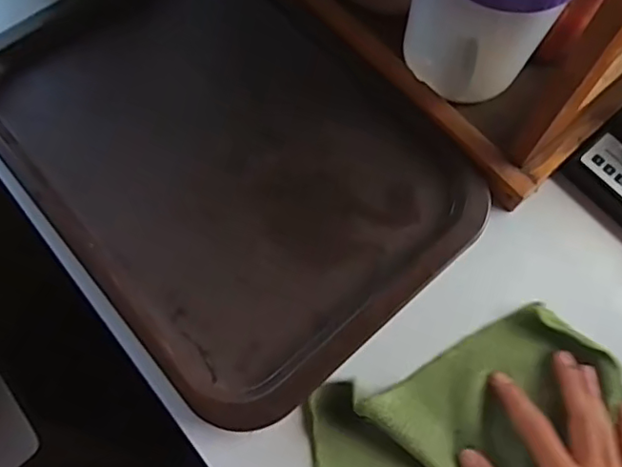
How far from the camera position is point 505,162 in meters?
0.49

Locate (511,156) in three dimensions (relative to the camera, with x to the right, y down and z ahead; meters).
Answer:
(0.171, -0.066, 0.493)

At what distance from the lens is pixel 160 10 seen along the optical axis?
21.61 inches

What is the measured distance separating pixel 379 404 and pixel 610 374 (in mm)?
184

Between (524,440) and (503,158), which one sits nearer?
(524,440)

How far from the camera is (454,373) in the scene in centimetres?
46.1

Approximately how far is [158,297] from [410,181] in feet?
0.76

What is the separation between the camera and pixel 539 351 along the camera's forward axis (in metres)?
0.47

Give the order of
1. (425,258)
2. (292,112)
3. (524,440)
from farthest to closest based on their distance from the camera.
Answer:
(292,112), (425,258), (524,440)

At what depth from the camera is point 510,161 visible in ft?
1.62

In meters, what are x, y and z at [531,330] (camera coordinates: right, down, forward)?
(0.176, 0.077, 0.470)

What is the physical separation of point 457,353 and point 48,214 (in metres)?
0.35

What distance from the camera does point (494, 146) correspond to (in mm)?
503

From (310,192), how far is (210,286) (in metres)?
0.12

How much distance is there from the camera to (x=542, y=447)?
42.2cm

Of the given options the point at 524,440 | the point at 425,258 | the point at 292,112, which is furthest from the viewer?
the point at 292,112

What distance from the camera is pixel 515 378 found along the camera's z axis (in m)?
0.46

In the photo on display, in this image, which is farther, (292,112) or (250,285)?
(292,112)

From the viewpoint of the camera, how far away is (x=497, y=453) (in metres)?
0.44

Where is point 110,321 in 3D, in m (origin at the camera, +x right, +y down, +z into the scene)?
(-0.153, 0.067, 0.467)

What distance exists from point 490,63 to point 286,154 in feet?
0.63

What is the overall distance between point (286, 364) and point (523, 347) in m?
0.19

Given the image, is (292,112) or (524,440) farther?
(292,112)
